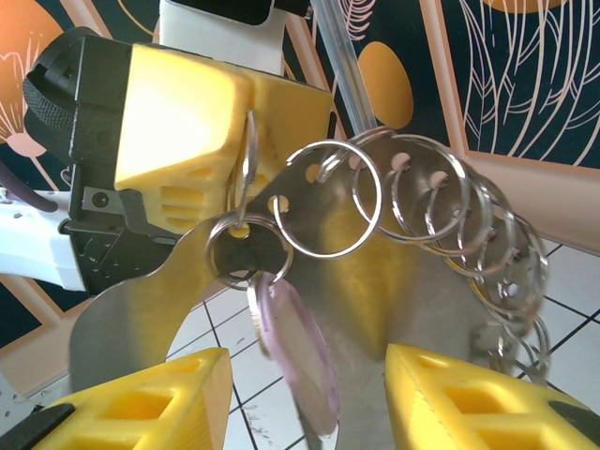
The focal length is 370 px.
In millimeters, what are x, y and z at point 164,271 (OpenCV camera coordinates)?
(-28, 9, 76)

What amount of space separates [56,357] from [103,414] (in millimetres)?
857

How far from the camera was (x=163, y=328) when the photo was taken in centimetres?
8.1

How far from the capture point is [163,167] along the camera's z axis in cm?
7.7

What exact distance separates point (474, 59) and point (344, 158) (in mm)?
561

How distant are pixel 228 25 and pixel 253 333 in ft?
1.807

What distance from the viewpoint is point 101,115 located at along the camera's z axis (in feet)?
0.430

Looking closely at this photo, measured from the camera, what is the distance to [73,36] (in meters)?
0.192

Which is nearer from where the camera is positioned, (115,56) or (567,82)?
(115,56)

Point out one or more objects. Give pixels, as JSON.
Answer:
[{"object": "keyring", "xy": [427, 241]}]

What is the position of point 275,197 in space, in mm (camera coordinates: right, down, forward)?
(-5, -7, 78)

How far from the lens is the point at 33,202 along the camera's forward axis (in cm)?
23.6

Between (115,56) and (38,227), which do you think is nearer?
(115,56)

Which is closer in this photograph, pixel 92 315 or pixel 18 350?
pixel 92 315

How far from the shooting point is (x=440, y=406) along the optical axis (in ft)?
0.204

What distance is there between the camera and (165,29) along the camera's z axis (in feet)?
0.460

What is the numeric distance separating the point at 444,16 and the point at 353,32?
9.60 inches

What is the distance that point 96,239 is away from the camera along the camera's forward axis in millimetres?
226
